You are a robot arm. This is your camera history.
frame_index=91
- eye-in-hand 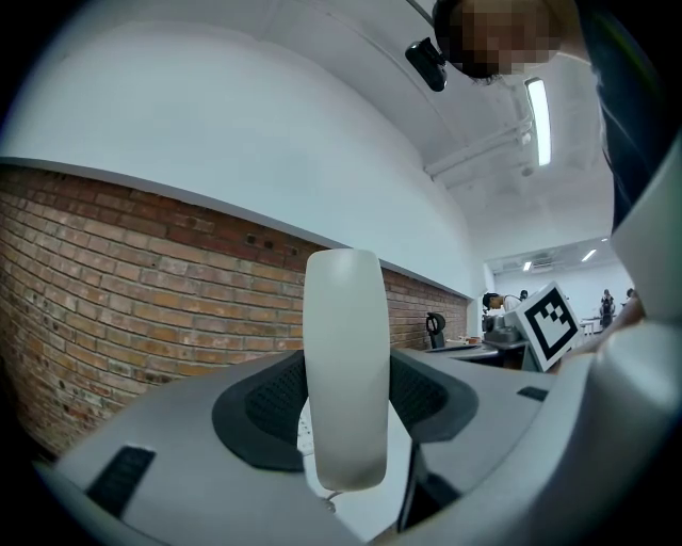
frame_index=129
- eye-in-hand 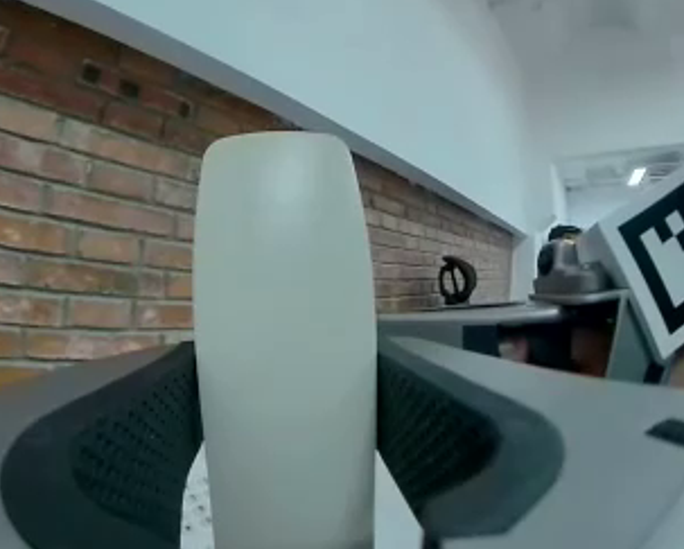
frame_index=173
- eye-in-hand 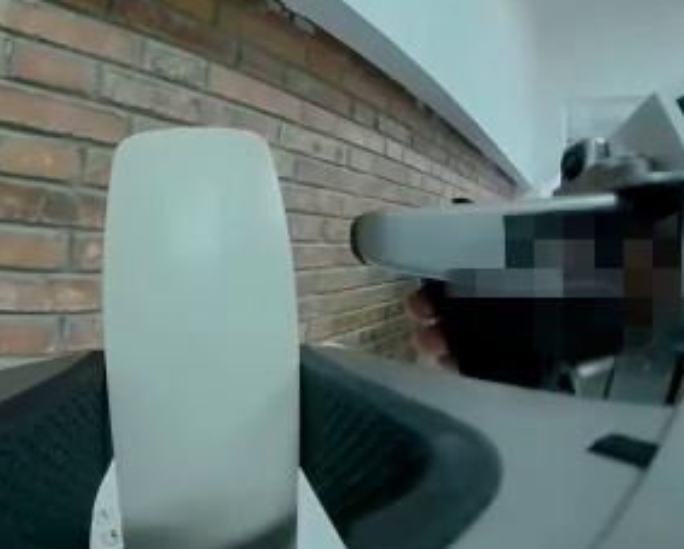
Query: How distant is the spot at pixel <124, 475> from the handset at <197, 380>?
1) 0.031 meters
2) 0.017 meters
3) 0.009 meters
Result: 1
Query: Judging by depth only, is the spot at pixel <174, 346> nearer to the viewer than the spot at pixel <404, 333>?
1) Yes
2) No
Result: 1
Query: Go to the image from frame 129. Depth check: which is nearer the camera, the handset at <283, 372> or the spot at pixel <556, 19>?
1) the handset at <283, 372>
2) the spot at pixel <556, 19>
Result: 1
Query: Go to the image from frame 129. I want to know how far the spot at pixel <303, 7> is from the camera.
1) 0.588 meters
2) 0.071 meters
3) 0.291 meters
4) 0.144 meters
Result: 1
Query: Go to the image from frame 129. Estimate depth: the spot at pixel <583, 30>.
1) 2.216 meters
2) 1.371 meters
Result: 1
